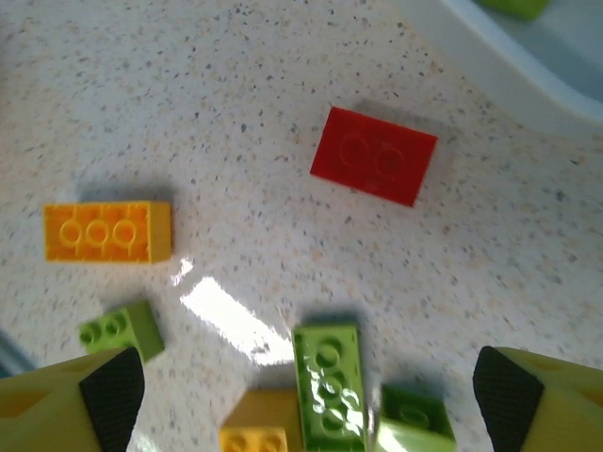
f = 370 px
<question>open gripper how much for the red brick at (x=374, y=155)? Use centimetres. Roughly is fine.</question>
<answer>3 cm</answer>
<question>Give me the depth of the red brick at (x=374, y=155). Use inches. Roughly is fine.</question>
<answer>6 in</answer>
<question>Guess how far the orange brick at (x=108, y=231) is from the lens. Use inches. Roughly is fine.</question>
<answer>7 in</answer>
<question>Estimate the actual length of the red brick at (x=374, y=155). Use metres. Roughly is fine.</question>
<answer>0.05 m</answer>
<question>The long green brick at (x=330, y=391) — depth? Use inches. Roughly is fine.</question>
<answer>7 in</answer>
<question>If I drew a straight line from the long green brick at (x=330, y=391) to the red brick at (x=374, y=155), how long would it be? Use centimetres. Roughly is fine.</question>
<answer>11 cm</answer>
